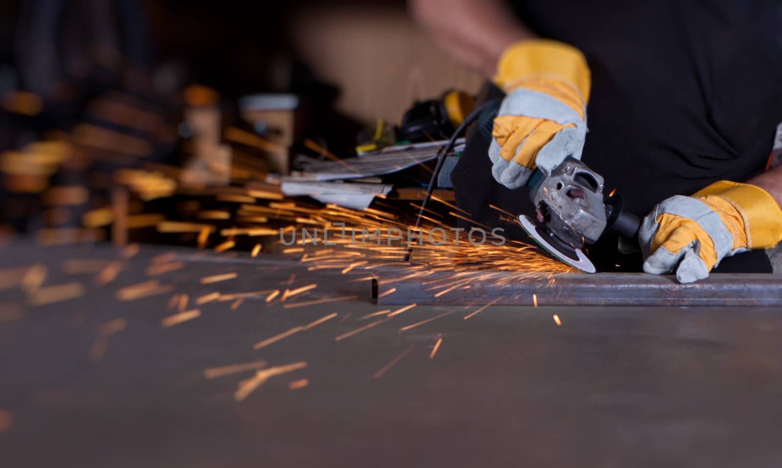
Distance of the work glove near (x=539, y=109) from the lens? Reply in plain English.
It's about 1009mm away.

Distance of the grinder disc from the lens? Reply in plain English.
It's about 1059mm away.

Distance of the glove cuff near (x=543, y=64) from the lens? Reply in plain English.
It's about 1023mm away.

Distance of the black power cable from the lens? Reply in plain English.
It's about 1216mm away.

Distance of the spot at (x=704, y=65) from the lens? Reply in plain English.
It's about 1106mm away.

